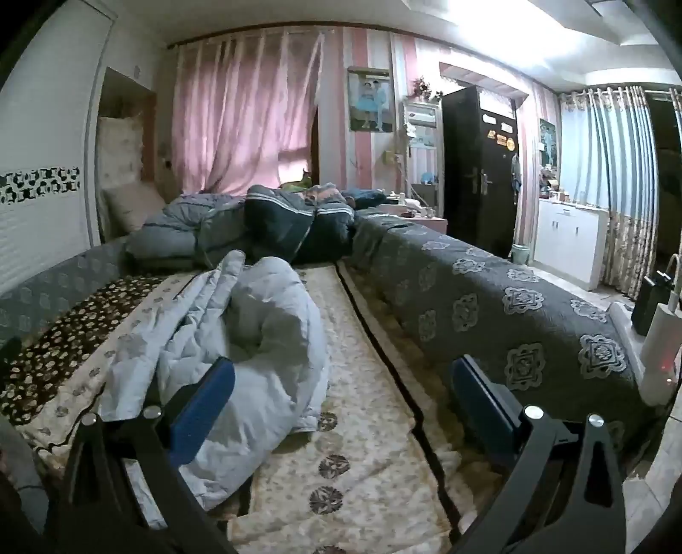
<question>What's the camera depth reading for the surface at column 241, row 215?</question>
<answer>Somewhere near 1.32 meters.</answer>
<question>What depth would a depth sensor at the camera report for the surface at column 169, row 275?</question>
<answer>The camera is 1.20 meters from the surface at column 169, row 275.</answer>
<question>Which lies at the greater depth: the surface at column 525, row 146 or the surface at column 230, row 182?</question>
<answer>The surface at column 525, row 146.</answer>
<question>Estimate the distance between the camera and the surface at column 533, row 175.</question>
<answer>Approximately 2.57 meters.</answer>
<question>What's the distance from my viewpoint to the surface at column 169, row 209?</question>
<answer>The depth is 1.36 meters.</answer>
